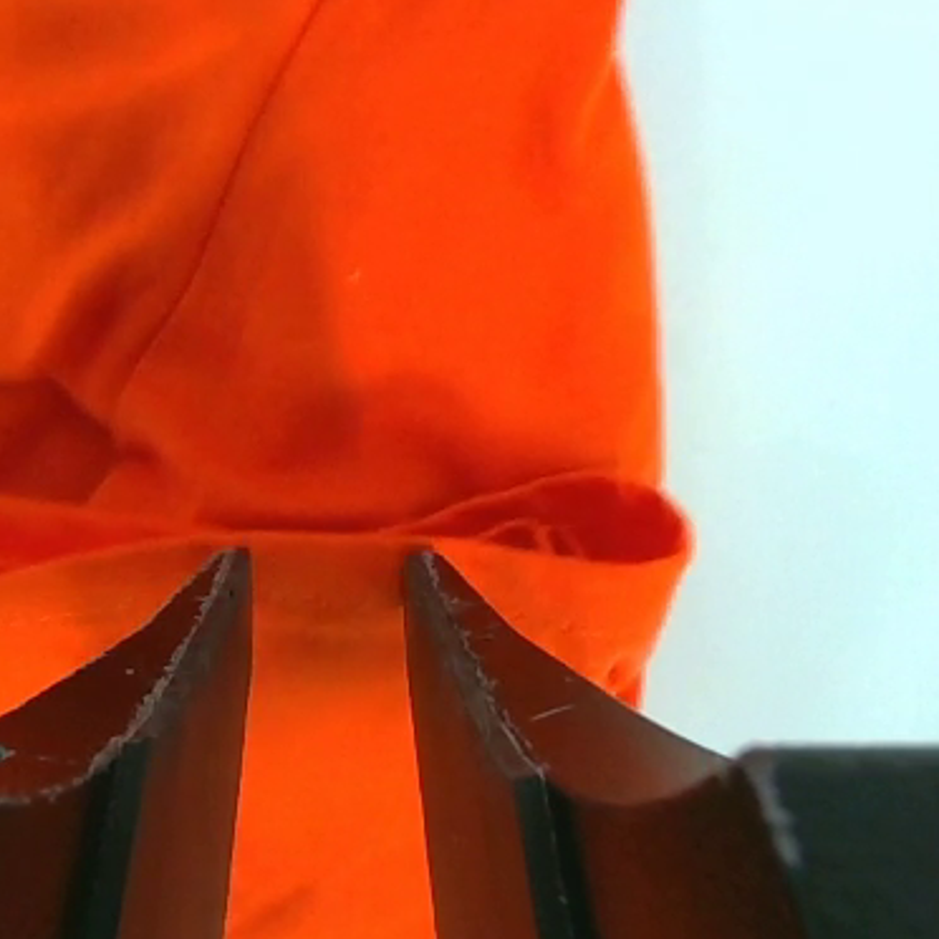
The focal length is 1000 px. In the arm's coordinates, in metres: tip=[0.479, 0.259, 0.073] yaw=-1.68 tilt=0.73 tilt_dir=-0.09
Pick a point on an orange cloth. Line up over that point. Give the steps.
Orange cloth: at (198, 188)
Spot straight below the gripper: (333, 506)
Gap right in the picture ≈ -0.021 m
Gap up in the picture ≈ 0.055 m
Picture right, in the arm's axes = (cos(yaw), sin(yaw)) = (cos(-1.68), sin(-1.68)) = (-0.109, -0.994)
Picture up, in the arm's axes = (-sin(yaw), cos(yaw)) = (0.994, -0.109)
Move = gap right × picture right + gap up × picture up = -0.021 × (-0.109, -0.994) + 0.055 × (0.994, -0.109) = (0.057, 0.015) m
Goal = tip + move = (0.479, 0.259) + (0.057, 0.015) = (0.536, 0.274) m
Length of the move = √(0.057² + 0.015²) = 0.059 m
Lined up already (within 0.02 m)? 0.059 ≥ 0.02, so no
